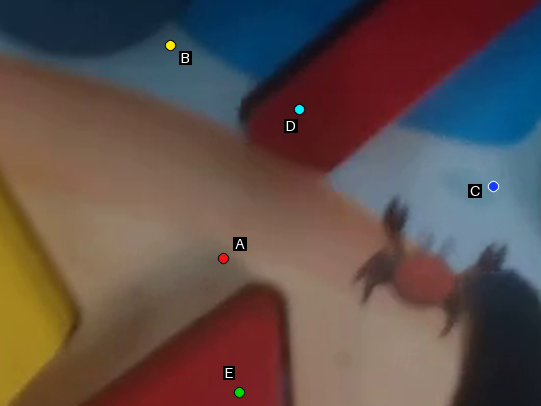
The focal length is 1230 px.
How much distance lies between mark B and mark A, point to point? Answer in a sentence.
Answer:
As the crow flies, mark B to mark A is 0.025m.
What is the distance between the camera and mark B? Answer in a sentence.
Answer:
Relative to the camera, mark B sits at a depth of 0.137m.
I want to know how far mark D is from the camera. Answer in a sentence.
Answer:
Seen from the camera, mark D lies at a depth of 0.136m.
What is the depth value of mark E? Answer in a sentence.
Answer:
The z-distance from the camera to mark E is 0.142m.
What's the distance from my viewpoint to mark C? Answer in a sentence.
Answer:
From the viewpoint of this photo, mark C is 0.140m away.
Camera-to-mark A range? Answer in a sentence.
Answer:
Mark A is at a depth of 0.143m.
